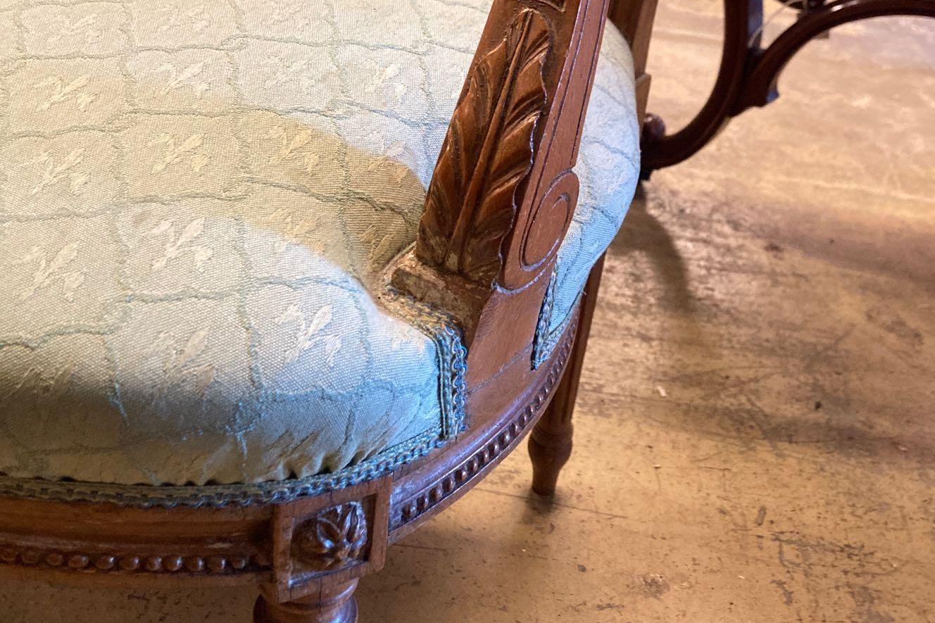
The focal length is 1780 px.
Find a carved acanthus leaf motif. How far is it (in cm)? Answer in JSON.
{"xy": [487, 153], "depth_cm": 67.8}
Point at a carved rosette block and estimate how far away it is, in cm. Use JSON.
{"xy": [328, 539], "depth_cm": 70.3}
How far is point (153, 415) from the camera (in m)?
0.650
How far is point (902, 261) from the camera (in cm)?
148.1
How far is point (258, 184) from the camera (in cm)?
69.7
